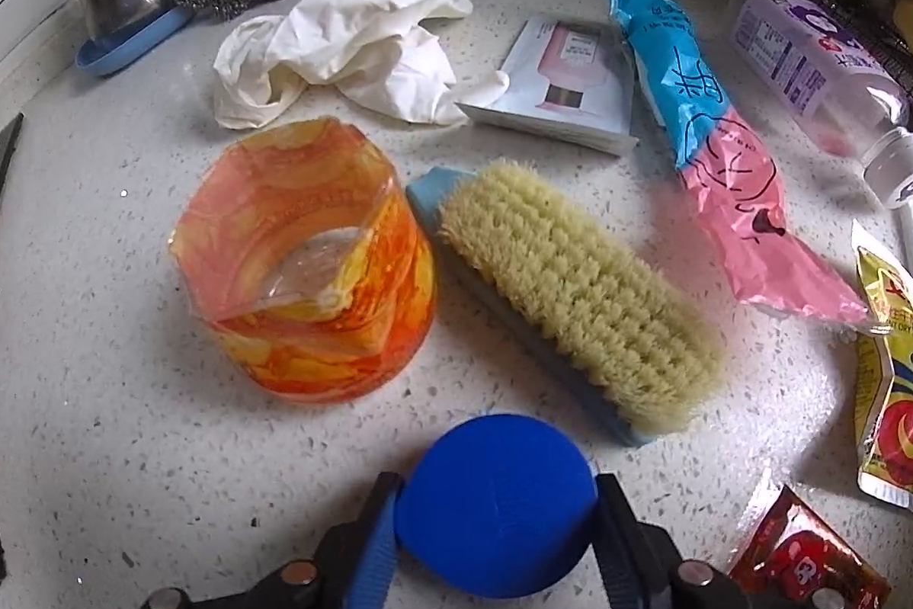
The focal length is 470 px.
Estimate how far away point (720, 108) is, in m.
0.152
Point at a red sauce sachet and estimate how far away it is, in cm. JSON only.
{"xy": [805, 551], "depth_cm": 10.8}
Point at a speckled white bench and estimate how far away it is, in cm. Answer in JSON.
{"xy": [105, 444], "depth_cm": 12.2}
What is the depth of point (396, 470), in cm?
12.2
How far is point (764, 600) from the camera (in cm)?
6.4
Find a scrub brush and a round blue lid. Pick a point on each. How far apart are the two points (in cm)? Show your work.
Scrub brush: pixel (566, 301), depth ≈ 11.1 cm
Round blue lid: pixel (494, 503), depth ≈ 9.9 cm
Gap in the image plane ≈ 4.9 cm
Depth gap = 11.1 - 9.9 = 1.2 cm
Straight-line distance = √(gap in the image plane² + depth gap²) = √(4.9² + 1.2²) = 5.0 cm
